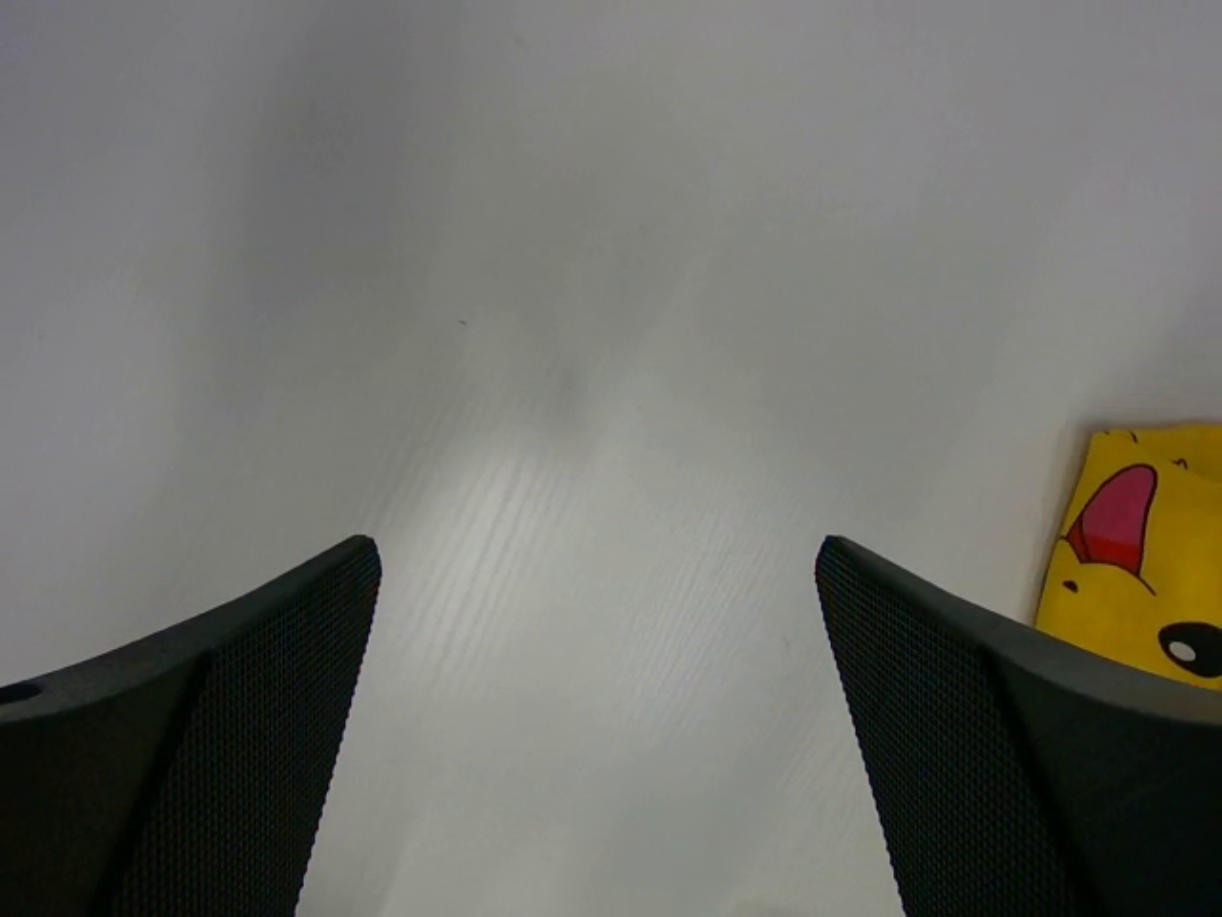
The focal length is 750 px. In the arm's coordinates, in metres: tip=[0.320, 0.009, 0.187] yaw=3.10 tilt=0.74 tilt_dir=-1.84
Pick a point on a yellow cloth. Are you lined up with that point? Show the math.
Yellow cloth: at (1135, 572)
Spot straight below the gripper: (518, 440)
Gap right in the picture ≈ 0.306 m
Gap up in the picture ≈ -0.072 m
Picture right, in the arm's axes = (cos(yaw), sin(yaw)) = (cos(3.10), sin(3.10)) = (-0.999, 0.042)
Picture up, in the arm's axes = (-sin(yaw), cos(yaw)) = (-0.042, -0.999)
Move = gap right × picture right + gap up × picture up = 0.306 × (-0.999, 0.042) + (-0.072) × (-0.042, -0.999) = (-0.303, 0.085) m
Goal = tip + move = (0.320, 0.009) + (-0.303, 0.085) = (0.017, 0.094) m
Distance to move = √((-0.303)² + 0.085²) = 0.315 m
Lined up (within 0.02 m)? 0.315 ≥ 0.02, so no
